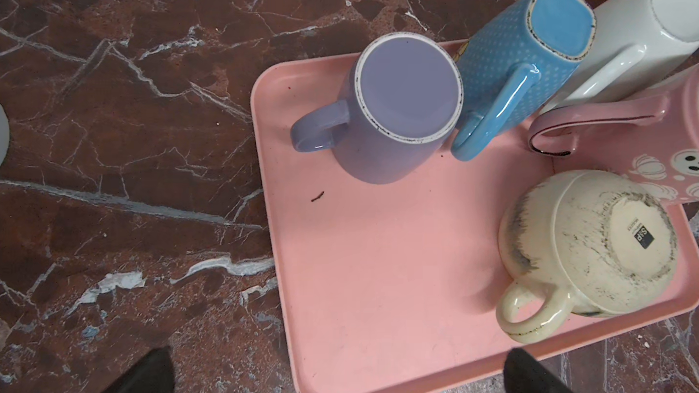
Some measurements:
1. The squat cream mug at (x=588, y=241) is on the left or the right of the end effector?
Right.
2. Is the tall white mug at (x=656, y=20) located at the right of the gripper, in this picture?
Yes.
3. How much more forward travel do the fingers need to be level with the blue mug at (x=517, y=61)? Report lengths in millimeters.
Around 169 millimeters.
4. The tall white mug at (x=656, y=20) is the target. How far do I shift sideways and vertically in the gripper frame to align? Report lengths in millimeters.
225 millimeters right, 80 millimeters up.
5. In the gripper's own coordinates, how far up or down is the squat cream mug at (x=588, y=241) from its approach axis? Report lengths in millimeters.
38 millimeters down.
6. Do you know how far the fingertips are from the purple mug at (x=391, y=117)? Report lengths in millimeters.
Around 146 millimeters.
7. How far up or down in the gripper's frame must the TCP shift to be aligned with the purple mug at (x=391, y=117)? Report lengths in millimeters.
29 millimeters up.
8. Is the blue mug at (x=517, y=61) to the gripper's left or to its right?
Right.
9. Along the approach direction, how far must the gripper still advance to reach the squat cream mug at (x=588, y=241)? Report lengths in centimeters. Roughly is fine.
Around 11 centimeters.
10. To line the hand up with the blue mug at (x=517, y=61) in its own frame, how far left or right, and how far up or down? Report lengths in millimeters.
121 millimeters right, 57 millimeters up.
